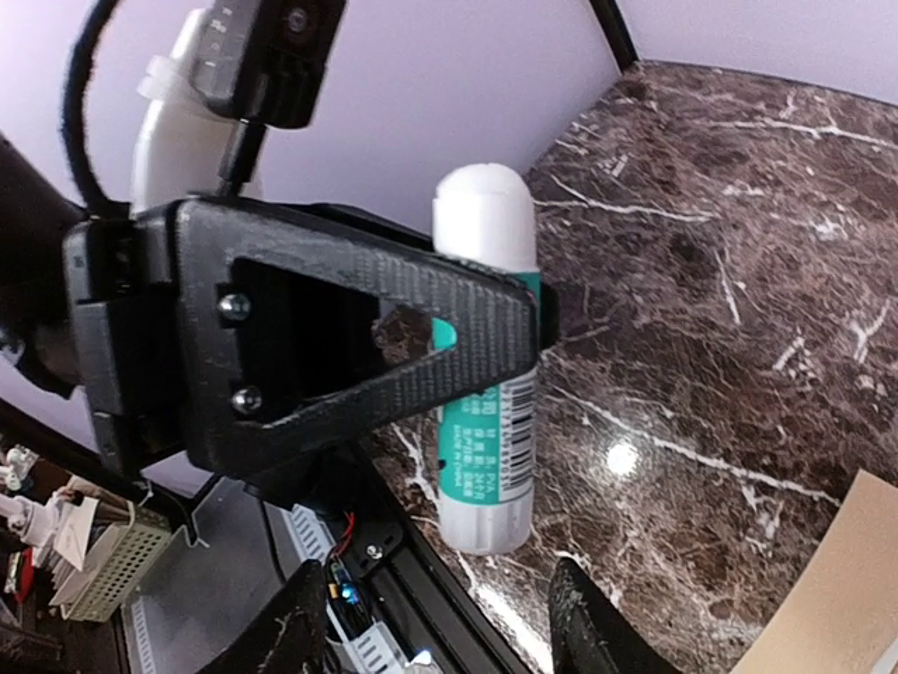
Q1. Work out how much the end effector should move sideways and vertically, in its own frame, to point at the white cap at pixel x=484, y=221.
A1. right 0.4in and up 2.7in

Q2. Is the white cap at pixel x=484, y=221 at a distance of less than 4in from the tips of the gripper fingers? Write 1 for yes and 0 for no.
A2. 1

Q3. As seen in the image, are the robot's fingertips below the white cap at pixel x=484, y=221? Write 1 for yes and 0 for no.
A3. 1

